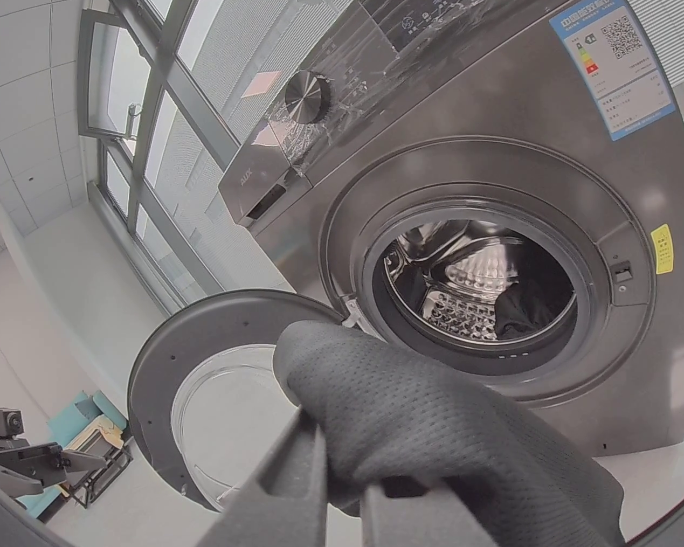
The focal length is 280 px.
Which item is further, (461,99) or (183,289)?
(183,289)

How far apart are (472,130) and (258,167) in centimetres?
28.9

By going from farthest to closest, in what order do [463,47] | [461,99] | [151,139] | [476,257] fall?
[151,139]
[476,257]
[461,99]
[463,47]

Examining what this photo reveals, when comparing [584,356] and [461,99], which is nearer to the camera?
[461,99]

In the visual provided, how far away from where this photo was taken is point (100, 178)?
113.24 inches

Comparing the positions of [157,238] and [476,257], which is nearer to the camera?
[476,257]

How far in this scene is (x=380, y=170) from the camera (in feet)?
0.960

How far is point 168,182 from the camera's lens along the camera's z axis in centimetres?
207.4

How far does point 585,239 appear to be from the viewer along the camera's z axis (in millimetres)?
222

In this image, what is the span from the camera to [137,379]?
36.7cm

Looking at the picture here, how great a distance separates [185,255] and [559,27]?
9.512 feet

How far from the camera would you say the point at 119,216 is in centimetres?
310.1

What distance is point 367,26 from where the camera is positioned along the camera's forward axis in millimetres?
195

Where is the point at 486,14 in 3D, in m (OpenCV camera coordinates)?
(0.113, -0.194, 0.144)

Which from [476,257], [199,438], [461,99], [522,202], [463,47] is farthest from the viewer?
[476,257]

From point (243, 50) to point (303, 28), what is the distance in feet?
1.246

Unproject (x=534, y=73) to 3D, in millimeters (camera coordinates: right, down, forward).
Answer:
(153, -153, 159)

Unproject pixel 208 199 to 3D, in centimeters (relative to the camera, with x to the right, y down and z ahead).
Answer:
(-97.5, -53.0, 187.3)

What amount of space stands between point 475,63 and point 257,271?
2040 mm

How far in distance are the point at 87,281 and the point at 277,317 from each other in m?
3.987

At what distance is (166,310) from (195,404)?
143.81 inches

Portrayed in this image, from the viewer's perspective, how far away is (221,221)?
1943mm

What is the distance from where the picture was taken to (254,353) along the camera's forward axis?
1.353ft
